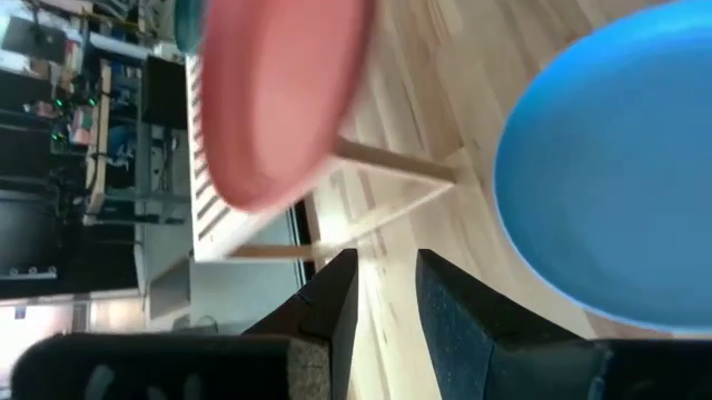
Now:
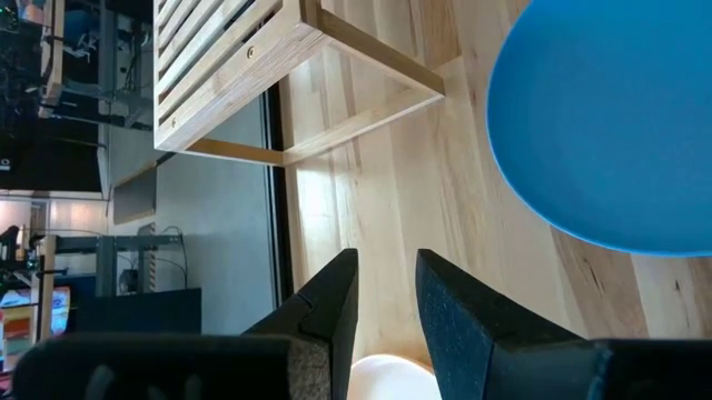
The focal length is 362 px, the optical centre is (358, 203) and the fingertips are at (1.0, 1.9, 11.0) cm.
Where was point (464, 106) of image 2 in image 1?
[474, 191]
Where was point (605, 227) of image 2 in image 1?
[625, 302]
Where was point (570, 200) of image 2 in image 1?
[591, 278]
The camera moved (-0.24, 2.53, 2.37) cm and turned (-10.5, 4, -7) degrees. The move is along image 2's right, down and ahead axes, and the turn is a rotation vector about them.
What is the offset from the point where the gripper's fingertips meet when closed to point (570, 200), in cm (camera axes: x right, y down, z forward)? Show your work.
Match in image 1: (591, 278)
Lens distortion: small
Corrected for the turn = (591, 278) rotated by (10.5, -4, 7) degrees = (545, 234)
Parallax in y = 234 - 200 = 34 px
Pixels from centre = 234 - 203 = 31 px
Depth = (focal length * move down - pixels from centre * move ahead) / parallax = (362 * 2.53 - 31 * 2.37) / 34 = (915.86 - 73.47) / 34 = 842.39 / 34 = 24.8 cm
Right of the camera ≈ 14.7 cm
Down from the camera ≈ -0.2 cm
From the fingertips = (right, down, depth) - fingertips = (14.7, -0.2, 24.8) - (1.0, 1.9, 11.0) = (13.7, -2.1, 13.8) cm
Would closing now pinch that exact spot? no
